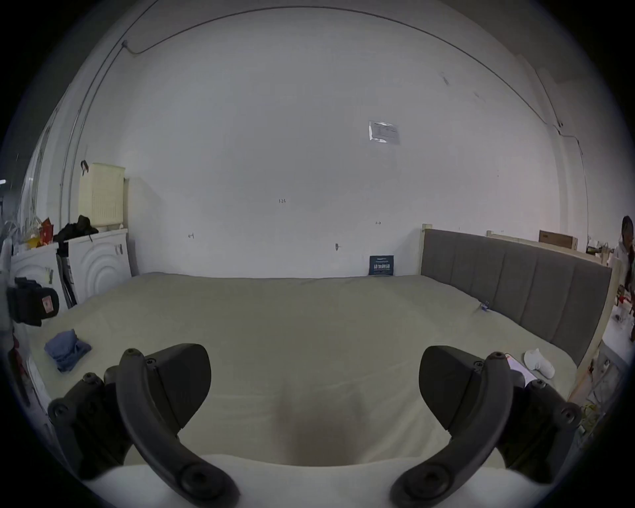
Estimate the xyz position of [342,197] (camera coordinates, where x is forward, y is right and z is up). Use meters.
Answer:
(1.121, 0.153, 0.351)

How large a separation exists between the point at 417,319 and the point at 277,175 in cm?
104.7

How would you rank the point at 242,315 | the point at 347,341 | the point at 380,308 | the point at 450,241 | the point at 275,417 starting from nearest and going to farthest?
the point at 275,417 → the point at 347,341 → the point at 242,315 → the point at 380,308 → the point at 450,241

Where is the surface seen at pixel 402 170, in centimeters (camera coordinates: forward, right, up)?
(111.6, 57.5, 56.9)

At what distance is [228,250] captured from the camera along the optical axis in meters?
1.12

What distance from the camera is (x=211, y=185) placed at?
1039 millimetres

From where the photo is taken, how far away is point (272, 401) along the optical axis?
0.975 feet

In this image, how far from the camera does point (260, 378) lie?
0.36m

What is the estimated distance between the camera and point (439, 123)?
3.474 ft

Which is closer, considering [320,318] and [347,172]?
[320,318]

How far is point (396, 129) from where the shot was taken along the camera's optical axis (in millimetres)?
1058

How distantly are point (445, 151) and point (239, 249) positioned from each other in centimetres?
168.3

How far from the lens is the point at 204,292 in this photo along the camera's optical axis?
32.33 inches

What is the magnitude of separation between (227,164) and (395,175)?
3.593 feet

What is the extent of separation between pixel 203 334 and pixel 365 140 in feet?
4.38

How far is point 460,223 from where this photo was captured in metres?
1.22

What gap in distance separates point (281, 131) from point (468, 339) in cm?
138.5

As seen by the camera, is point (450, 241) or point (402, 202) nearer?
point (450, 241)

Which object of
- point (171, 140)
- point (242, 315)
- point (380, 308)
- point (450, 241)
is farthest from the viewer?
point (171, 140)

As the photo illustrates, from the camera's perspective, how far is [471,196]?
1184 millimetres

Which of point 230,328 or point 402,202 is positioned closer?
point 230,328

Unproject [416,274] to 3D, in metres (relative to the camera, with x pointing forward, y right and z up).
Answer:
(1.232, 0.712, -0.145)

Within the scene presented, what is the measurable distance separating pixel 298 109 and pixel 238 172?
575 millimetres
